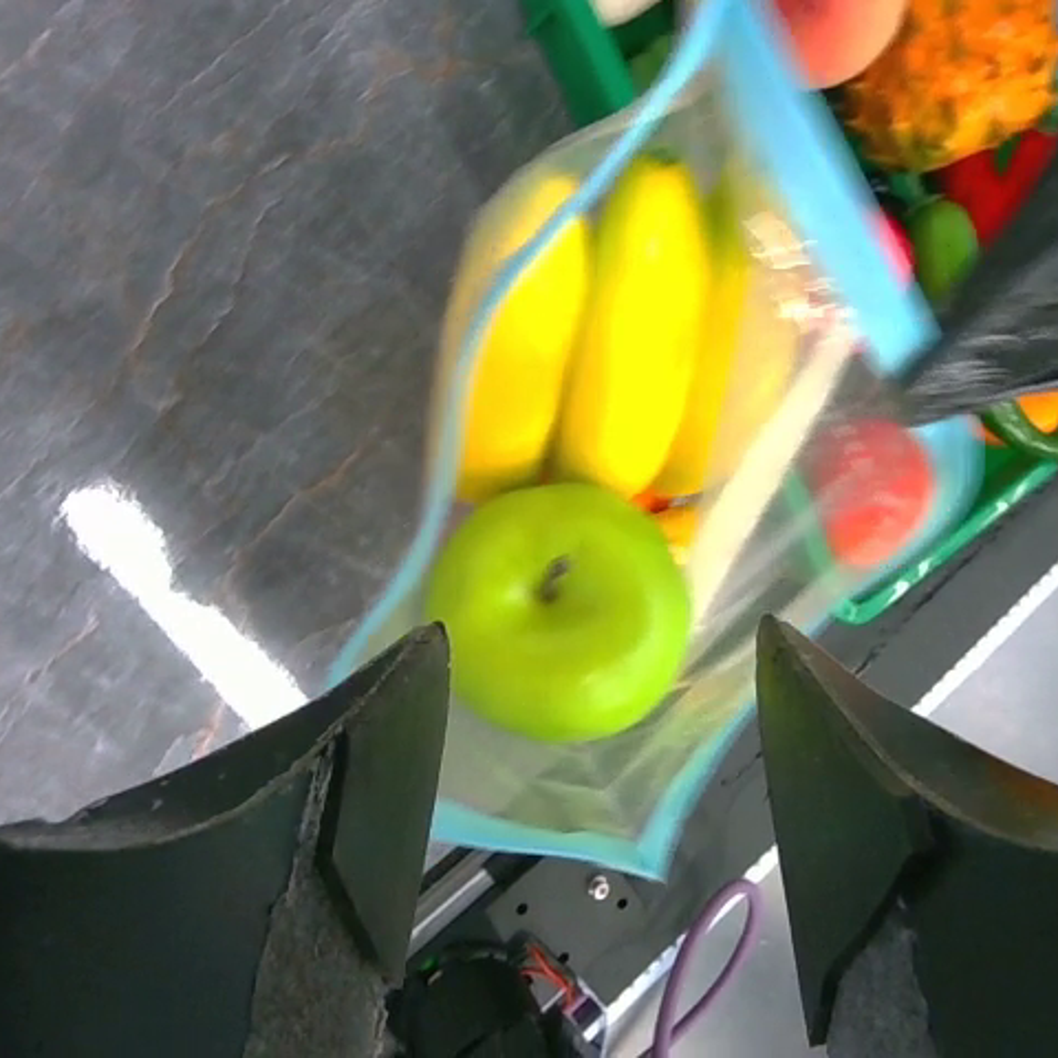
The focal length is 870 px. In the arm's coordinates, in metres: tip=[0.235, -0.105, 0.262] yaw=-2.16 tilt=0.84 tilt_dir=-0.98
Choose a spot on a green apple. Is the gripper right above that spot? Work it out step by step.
Green apple: pixel (558, 609)
Where the gripper would land: (460, 558)
Offset right in the image: about 0.024 m
Offset up in the image: about -0.015 m
Image right, in the arm's axes = (cos(yaw), sin(yaw)) = (cos(-2.16), sin(-2.16)) = (-0.556, -0.831)
Image up, in the arm's axes = (-sin(yaw), cos(yaw)) = (0.831, -0.556)
Move = offset right * image right + offset up * image up = 0.024 * (-0.556, -0.831) + (-0.015) * (0.831, -0.556) = (-0.026, -0.012) m
Goal = tip + move = (0.235, -0.105) + (-0.026, -0.012) = (0.209, -0.117) m
Distance to move = sqrt((-0.026)^2 + (-0.012)^2) = 0.029 m
Lined up (within 0.02 m)? 0.029 >= 0.02, so no
